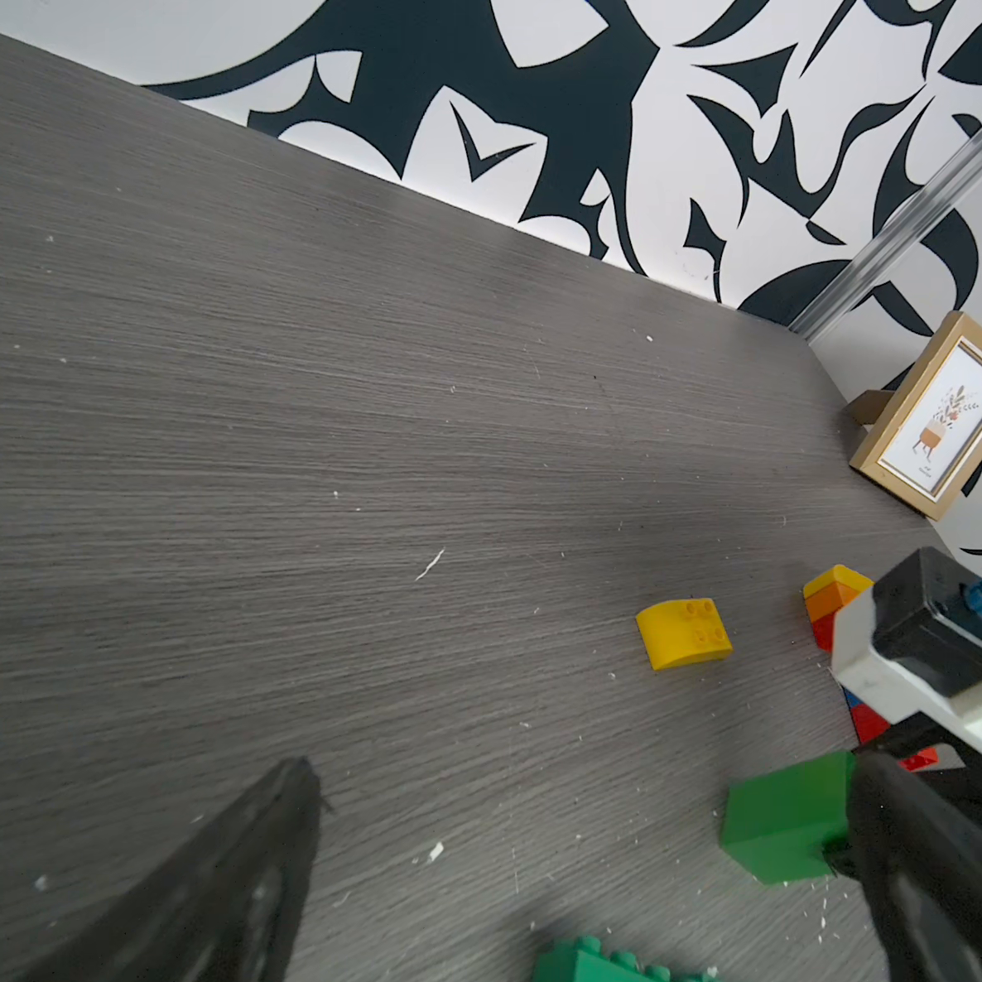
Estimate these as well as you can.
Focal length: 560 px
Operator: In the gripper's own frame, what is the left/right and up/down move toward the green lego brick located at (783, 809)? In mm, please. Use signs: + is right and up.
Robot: 98, -160
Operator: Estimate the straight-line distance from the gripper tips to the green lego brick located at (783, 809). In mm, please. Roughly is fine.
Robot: 215
